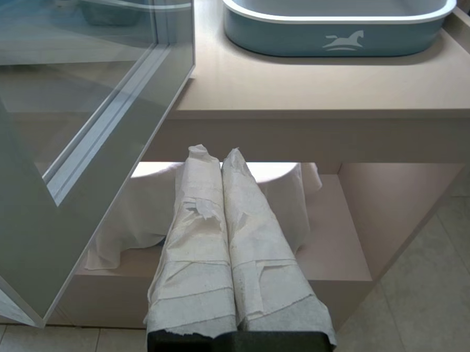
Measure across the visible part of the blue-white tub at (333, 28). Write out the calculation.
Actual span ≈ 32.0 cm
Edges: (223, 28), (441, 28)
Span in pixels = 441 - 223 = 218 px
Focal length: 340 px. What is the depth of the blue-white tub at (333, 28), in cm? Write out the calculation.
Distance from the camera = focal length × actual span / span in pixels = 340 × 32.0 / 218 = 49.9 cm
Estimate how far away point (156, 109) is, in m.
0.38
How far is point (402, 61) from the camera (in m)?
0.50
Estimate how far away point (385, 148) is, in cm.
48.7
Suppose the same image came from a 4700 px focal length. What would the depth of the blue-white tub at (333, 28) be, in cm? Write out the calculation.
Distance from the camera = focal length × actual span / span in pixels = 4700 × 32.0 / 218 = 689.9 cm
